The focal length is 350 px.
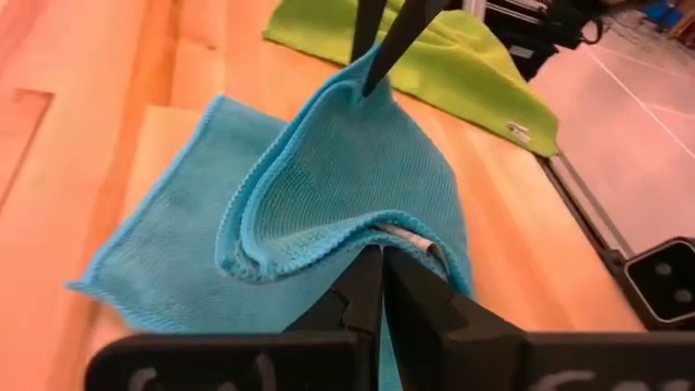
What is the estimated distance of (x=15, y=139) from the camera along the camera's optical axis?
0.551ft

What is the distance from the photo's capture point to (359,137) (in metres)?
0.146

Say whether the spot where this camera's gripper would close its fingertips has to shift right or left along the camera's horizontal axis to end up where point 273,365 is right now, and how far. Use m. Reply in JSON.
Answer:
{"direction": "left", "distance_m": 0.018}

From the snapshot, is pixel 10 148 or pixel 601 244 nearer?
pixel 10 148

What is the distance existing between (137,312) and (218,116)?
119 mm

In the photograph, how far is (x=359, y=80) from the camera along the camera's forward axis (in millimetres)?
146

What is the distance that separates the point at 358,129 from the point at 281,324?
0.089 m

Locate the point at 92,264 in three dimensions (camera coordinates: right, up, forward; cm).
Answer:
(-10.6, -2.7, 14.3)

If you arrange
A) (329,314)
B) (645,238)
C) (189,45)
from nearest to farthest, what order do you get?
(329,314)
(189,45)
(645,238)

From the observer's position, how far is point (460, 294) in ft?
0.235

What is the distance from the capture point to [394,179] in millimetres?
150

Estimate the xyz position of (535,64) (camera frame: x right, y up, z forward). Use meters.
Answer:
(0.309, 0.224, 0.581)

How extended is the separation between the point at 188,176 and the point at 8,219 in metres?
0.073

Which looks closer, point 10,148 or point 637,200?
point 10,148

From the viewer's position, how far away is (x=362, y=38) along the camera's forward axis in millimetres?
146

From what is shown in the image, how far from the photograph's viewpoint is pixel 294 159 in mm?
125

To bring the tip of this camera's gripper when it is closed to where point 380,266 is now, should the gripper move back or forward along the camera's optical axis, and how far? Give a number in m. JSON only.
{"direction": "back", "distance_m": 0.021}

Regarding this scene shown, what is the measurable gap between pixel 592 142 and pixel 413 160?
2712 mm

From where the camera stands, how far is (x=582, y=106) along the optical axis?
8.681 feet

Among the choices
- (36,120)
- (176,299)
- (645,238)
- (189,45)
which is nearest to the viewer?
(176,299)

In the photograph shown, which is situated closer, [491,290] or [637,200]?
[491,290]

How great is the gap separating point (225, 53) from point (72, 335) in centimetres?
20.9

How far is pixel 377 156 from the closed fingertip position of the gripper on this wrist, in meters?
0.054

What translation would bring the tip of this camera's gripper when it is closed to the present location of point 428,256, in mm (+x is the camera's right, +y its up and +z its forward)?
(15, 1, 2)

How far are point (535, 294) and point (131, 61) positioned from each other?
302 mm

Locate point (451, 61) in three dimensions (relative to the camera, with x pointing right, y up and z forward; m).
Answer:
(0.096, 0.131, 0.334)

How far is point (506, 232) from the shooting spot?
0.821ft
